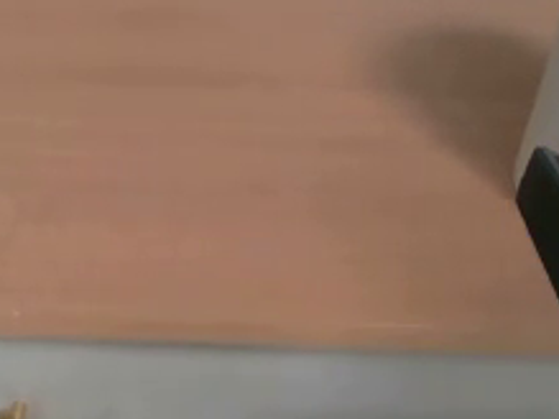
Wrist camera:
### Estimate the camera's range to the surface at column 128, row 364.
~0.449 m

### What's the camera's distance to the surface at column 345, row 335?
~0.432 m

### Could you tell me how far apart the surface at column 128, row 364 and the surface at column 488, row 19 really are?
~0.467 m

### Could you check which is nearer to the camera, the surface at column 141, row 266 or the surface at column 488, row 19?
the surface at column 141, row 266

